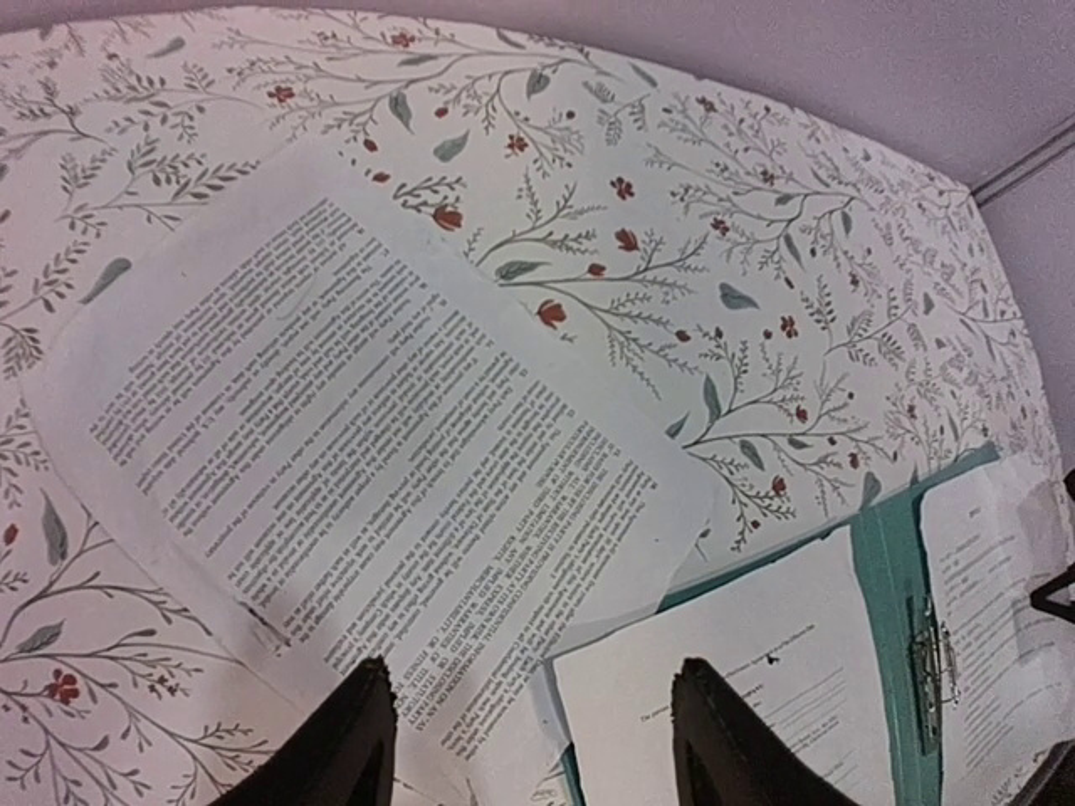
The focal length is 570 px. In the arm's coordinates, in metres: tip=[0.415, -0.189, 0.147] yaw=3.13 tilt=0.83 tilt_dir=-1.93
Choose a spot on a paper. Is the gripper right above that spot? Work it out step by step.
Paper: pixel (308, 415)
Going straight down, the gripper lands at: (412, 626)
Offset right in the picture ~ -0.050 m
Offset up in the picture ~ 0.087 m
Picture right, in the arm's axes = (cos(yaw), sin(yaw)) = (cos(3.13), sin(3.13)) = (-1.000, 0.012)
Picture up, in the arm's axes = (-sin(yaw), cos(yaw)) = (-0.012, -1.000)
Move = offset right * picture right + offset up * picture up = -0.050 * (-1.000, 0.012) + 0.087 * (-0.012, -1.000) = (0.049, -0.088) m
New position = tip + move = (0.415, -0.189) + (0.049, -0.088) = (0.464, -0.277) m
Length of the move = sqrt(0.049**2 + (-0.088)**2) = 0.101 m
Lined up (within 0.02 m)? 0.101 >= 0.02, so no
